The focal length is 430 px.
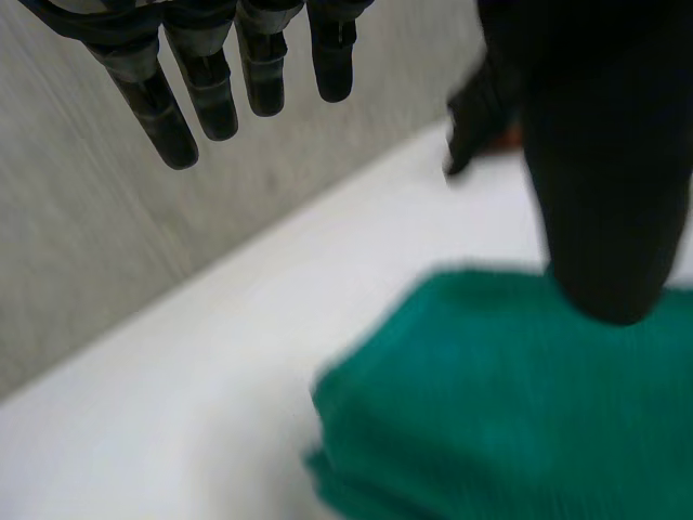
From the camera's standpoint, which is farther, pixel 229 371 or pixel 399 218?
pixel 399 218

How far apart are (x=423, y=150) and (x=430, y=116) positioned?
20.1 centimetres

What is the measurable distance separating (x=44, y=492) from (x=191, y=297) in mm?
302

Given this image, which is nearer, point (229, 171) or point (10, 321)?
point (10, 321)

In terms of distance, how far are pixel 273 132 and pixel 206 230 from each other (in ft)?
0.668

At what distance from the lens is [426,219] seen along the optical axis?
51.3cm

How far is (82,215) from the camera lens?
57.2 centimetres

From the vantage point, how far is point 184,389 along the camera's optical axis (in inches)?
15.33

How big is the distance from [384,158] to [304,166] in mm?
184

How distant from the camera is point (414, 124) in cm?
92.9

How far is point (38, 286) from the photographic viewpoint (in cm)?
55.1

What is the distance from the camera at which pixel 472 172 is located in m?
0.586

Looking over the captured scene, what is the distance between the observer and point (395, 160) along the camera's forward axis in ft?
2.693

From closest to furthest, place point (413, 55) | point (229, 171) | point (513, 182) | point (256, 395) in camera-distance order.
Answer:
point (256, 395)
point (513, 182)
point (229, 171)
point (413, 55)

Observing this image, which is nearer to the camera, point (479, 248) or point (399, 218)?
point (479, 248)

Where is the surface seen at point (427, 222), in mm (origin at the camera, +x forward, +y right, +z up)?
(503, 94, 49)

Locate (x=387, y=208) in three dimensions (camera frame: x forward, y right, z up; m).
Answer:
(0.601, 0.056, 0.078)

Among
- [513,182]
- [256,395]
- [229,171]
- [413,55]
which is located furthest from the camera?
[413,55]

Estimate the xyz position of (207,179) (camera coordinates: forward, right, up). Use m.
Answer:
(0.669, -0.221, 0.133)

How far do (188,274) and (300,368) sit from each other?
39.1 centimetres

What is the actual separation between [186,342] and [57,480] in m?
0.168

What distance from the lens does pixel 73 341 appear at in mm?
583

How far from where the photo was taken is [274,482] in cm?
25.9
